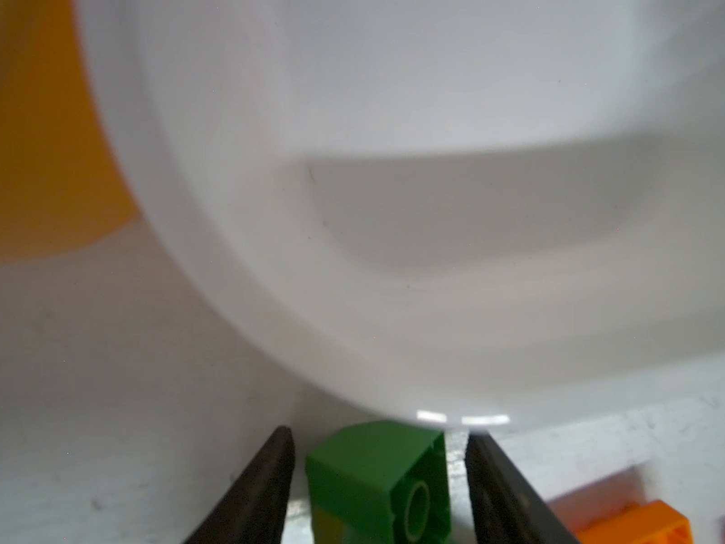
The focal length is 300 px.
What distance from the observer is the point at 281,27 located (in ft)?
0.300

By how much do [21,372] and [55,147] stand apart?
6.0cm

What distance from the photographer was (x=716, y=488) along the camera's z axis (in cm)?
11.8

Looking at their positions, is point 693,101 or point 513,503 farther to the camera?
point 693,101

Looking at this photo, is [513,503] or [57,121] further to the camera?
[57,121]

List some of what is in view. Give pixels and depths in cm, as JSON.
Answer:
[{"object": "green brick", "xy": [378, 481], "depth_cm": 7.8}]

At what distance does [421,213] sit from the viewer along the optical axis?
0.098m

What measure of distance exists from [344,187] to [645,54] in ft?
0.387

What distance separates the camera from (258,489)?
7.3 cm

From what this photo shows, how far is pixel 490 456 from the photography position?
0.260 ft

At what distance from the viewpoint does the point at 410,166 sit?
0.097 metres

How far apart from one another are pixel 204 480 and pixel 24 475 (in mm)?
48

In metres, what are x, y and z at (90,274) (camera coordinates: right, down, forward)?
(-0.079, 0.001, 0.094)

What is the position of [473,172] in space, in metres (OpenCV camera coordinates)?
(0.037, -0.031, 0.099)

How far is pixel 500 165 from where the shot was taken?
0.326 ft

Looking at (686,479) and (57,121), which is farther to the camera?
(686,479)

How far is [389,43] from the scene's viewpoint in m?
0.095

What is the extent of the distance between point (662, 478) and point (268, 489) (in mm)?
148
